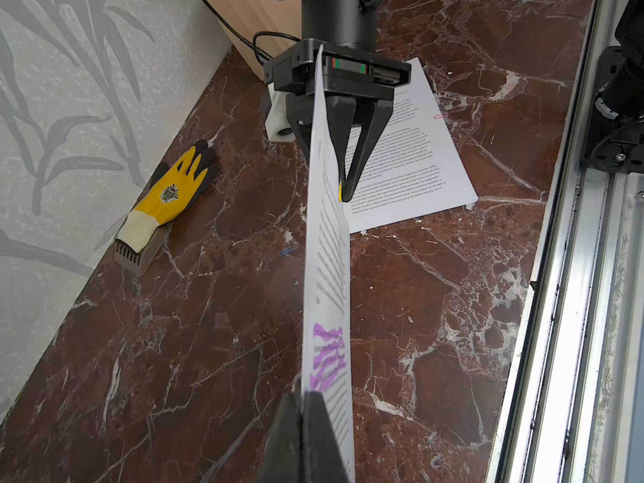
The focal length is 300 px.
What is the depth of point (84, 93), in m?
0.533
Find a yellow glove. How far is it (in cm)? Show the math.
Position in the image: (174, 192)
Opposite edges: (124, 242), (214, 152)
Size in the image = √((214 - 124)² + (242 - 152)²) = 127 px
True size ≈ 23.1 cm
Depth = focal length × true size / size in the image = 300 × 23.1 / 127 = 54.6 cm
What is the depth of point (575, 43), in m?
0.474
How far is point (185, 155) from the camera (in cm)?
60.2
